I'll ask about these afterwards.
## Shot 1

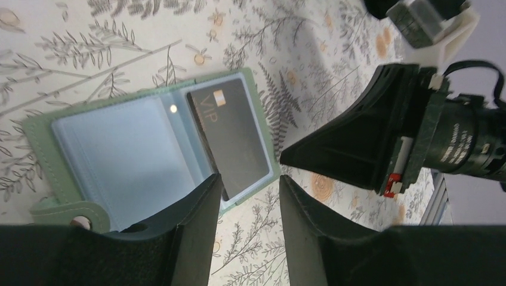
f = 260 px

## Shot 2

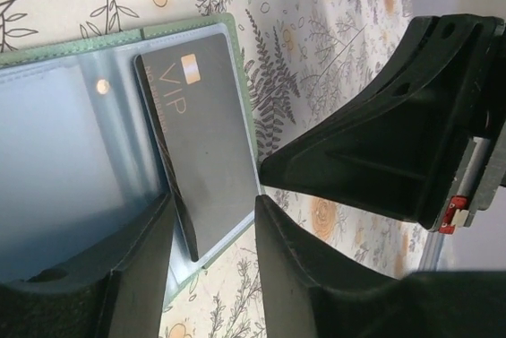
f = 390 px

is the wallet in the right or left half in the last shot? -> Left.
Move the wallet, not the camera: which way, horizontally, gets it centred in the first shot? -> Right.
